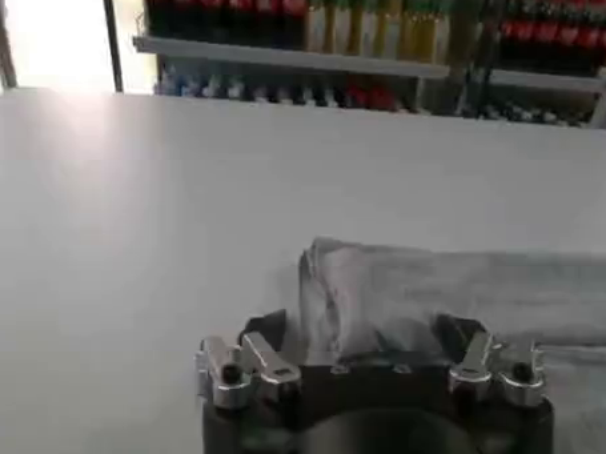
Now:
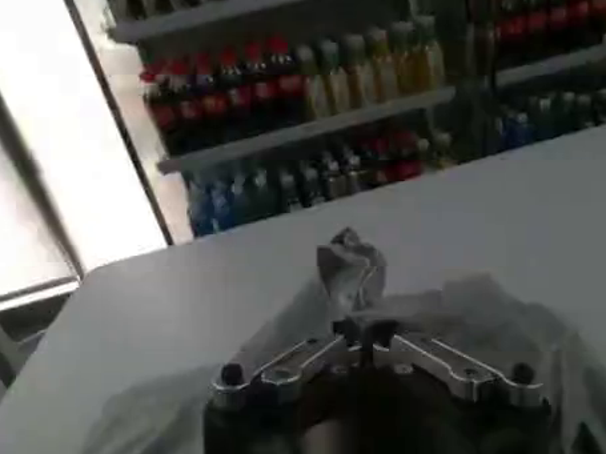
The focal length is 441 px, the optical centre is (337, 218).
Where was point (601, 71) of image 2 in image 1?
[584, 103]
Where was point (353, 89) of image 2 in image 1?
[354, 34]
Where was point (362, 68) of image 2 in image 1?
[369, 16]
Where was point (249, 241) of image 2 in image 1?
[195, 112]
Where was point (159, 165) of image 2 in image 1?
[135, 39]
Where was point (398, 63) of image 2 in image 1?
[405, 24]
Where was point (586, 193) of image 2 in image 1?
[524, 169]
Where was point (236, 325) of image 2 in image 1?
[151, 169]
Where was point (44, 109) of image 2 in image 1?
out of view
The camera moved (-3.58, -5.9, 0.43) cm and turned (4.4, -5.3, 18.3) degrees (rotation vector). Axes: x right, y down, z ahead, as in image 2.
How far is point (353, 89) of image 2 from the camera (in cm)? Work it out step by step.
Match in image 1: (354, 34)
Lens distortion: small
Corrected for the turn = (354, 34) rotated by (-4.4, 5.3, -18.3) degrees = (341, 69)
Shift in y = 69 − 89 = -20 px
Pixels from centre = 69 − 218 = -149 px
Depth = (focal length × move down − pixels from centre × move ahead) / shift = (441 × (-5.9) − (-149) × 0.43) / (-20) = (-2601.9 − (-64.07)) / (-20) = -2537.83 / (-20) = 126.9 cm
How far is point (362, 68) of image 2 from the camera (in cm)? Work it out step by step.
Match in image 1: (369, 16)
Lens distortion: small
Corrected for the turn = (369, 16) rotated by (-4.4, 5.3, -18.3) degrees = (350, 48)
Shift in y = 48 − 68 = -20 px
Pixels from centre = 48 − 218 = -170 px
Depth = (focal length × move down − pixels from centre × move ahead) / shift = (441 × (-5.9) − (-170) × 0.43) / (-20) = (-2601.9 − (-73.1)) / (-20) = -2528.8 / (-20) = 126.4 cm
